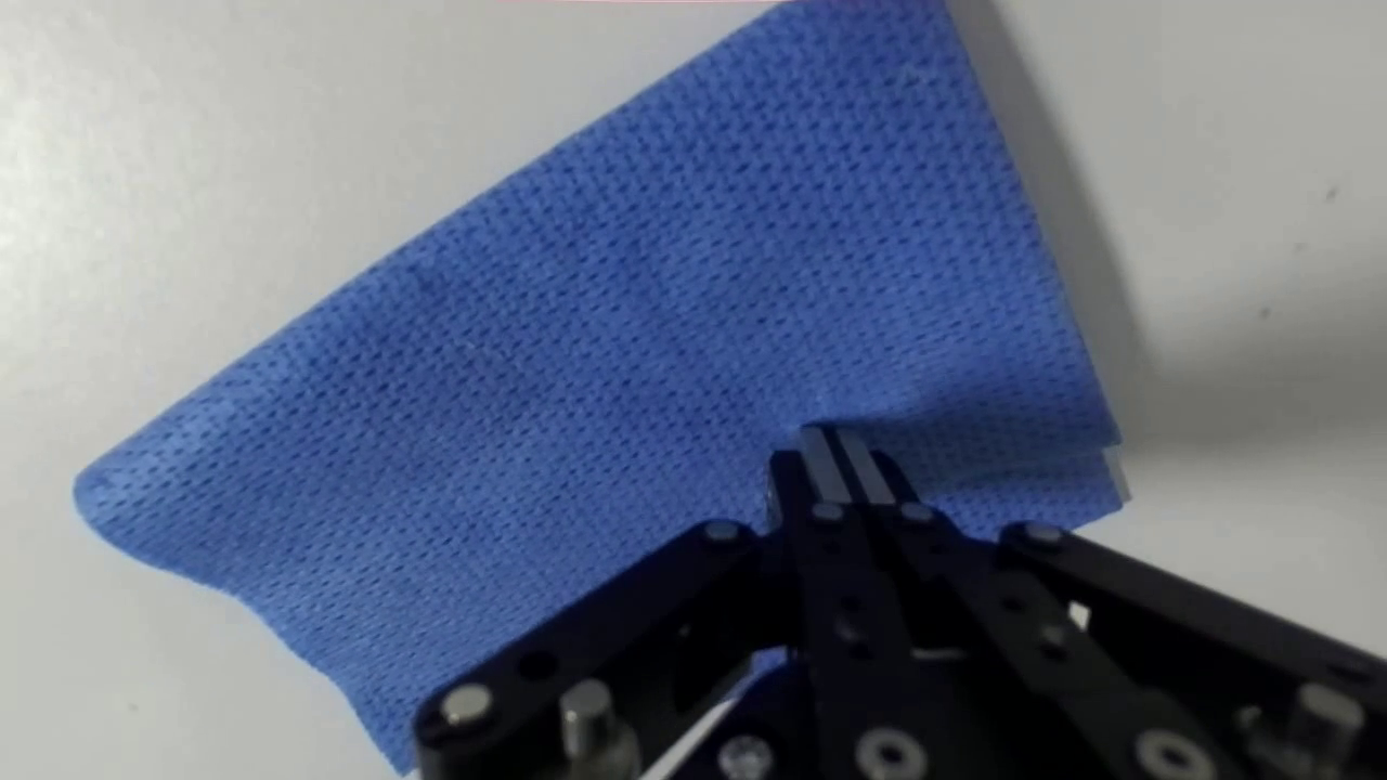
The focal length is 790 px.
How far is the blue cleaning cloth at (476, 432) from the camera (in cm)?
15.9
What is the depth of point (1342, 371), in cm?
18.2
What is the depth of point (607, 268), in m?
0.15
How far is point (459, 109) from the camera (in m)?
0.15
